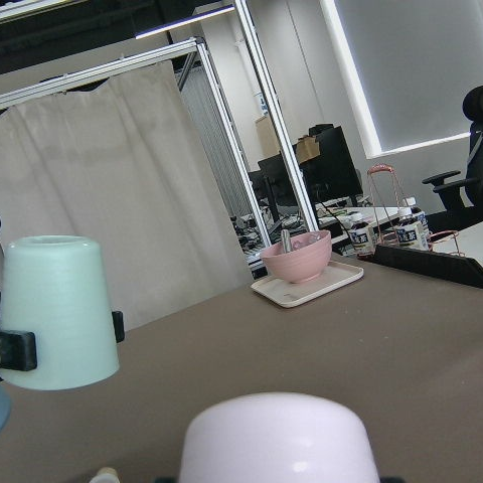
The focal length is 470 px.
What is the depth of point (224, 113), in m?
2.03
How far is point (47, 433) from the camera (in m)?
0.83
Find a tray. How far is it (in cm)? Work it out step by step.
Location: (339, 274)
Edges: (263, 295), (362, 272)
Size in pixels = √((362 - 263)² + (295 - 272)²) = 102 px
True size ≈ 26.2 cm
Distance from the camera = focal length · true size / size in pixels = 470 · 26.2 / 102 = 120.7 cm
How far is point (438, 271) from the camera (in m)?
0.91
